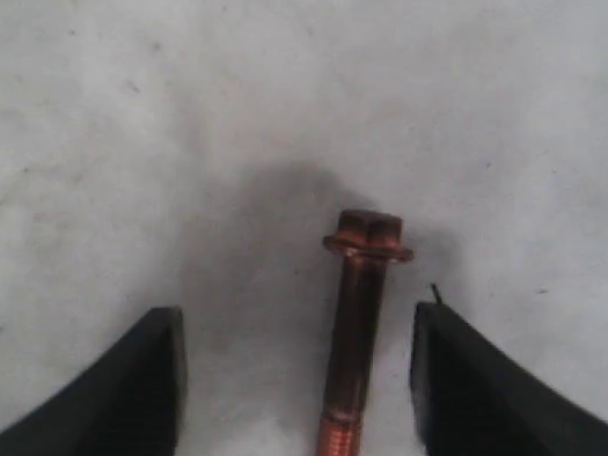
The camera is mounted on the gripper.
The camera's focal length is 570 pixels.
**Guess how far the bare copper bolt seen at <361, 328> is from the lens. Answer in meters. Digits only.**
0.129

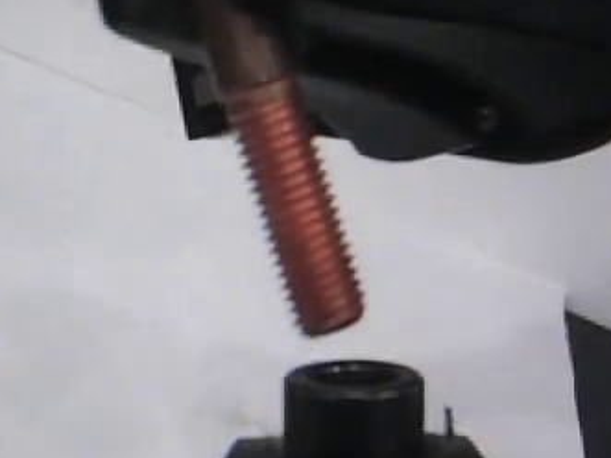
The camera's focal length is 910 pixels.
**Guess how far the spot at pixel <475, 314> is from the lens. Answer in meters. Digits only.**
0.615

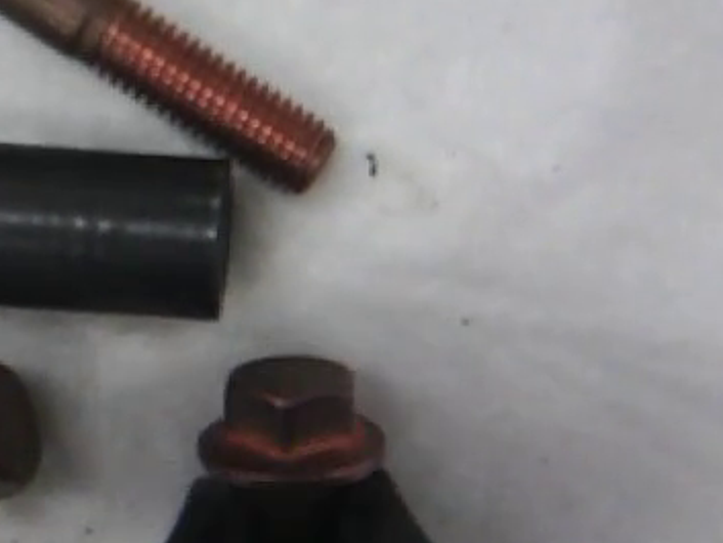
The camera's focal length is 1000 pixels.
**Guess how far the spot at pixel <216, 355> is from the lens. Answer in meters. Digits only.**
0.113

